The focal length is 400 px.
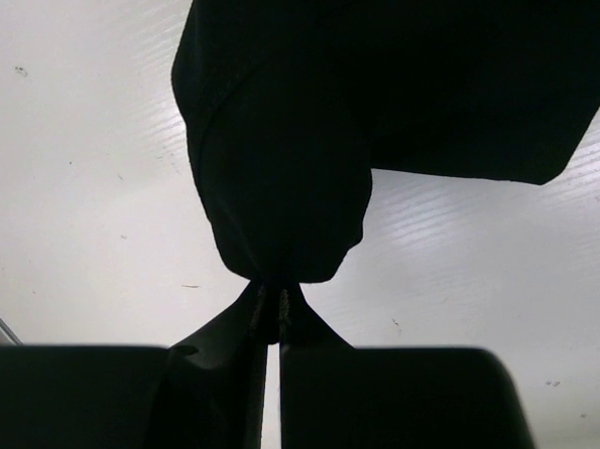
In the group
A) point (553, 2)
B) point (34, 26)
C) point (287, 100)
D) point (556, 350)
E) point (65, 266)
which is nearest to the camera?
point (287, 100)

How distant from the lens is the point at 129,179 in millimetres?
252

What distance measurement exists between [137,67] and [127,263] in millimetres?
134

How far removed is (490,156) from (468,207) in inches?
1.46

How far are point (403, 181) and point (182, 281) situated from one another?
0.546ft

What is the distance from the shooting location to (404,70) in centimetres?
19.2

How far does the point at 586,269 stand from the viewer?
0.24 metres

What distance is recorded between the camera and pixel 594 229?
229 mm

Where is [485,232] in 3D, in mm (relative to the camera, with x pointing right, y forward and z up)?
(111, 238, -5)

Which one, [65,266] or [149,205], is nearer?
[149,205]

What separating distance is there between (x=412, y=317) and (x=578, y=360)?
116 mm

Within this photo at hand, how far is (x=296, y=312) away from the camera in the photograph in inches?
3.83

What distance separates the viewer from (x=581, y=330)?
0.26 metres

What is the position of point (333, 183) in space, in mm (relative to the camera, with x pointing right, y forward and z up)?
(13, 153, 16)

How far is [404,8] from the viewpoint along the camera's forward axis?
0.592ft

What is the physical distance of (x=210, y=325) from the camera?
0.09 meters

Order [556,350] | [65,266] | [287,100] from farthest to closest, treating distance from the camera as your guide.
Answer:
[65,266]
[556,350]
[287,100]

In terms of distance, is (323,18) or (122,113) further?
(122,113)

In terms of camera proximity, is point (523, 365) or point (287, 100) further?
point (523, 365)

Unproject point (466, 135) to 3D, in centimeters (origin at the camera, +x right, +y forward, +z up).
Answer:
(8.4, 20.2, 4.5)

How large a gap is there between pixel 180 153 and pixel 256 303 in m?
0.16

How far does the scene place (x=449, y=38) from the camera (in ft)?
0.60

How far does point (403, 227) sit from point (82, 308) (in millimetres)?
251
